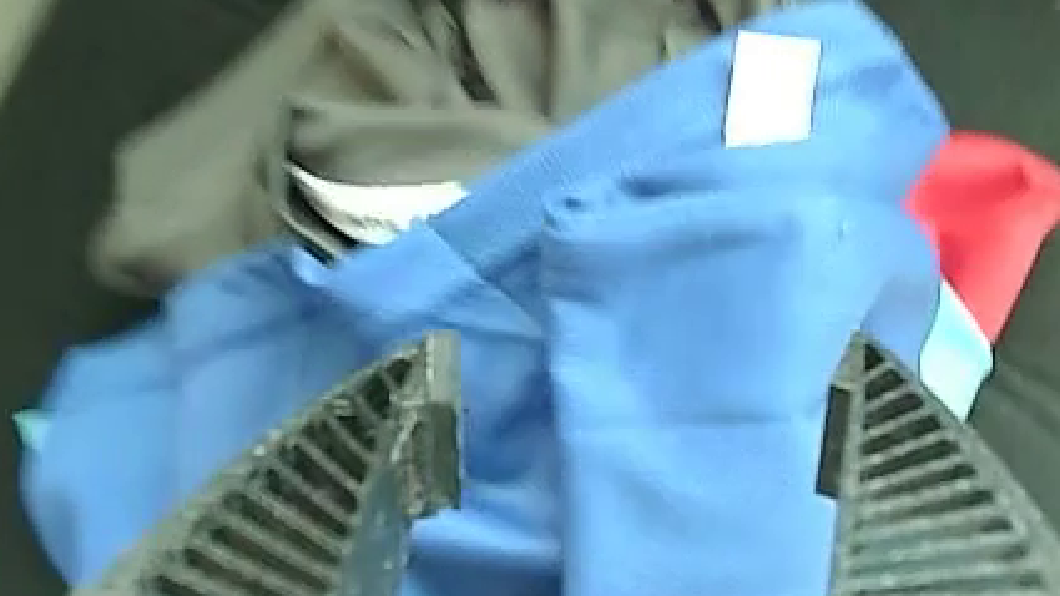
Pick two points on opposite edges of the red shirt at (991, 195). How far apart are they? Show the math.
Physical size ≈ 4.1 cm
Edge pixels: (945, 283), (1018, 146)
Apparent size = √((1018 − 945)² + (283 − 146)²) = 155 px
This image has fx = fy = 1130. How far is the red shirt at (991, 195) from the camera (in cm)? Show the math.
Distance from the camera = focal length × physical size / apparent size = 1130 × 4.1 / 155 = 29.9 cm
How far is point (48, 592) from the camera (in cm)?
36.9
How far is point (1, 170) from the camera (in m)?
0.421
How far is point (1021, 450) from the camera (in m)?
0.287
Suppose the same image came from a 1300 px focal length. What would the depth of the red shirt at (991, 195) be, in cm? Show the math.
Distance from the camera = focal length × physical size / apparent size = 1300 × 4.1 / 155 = 34.4 cm
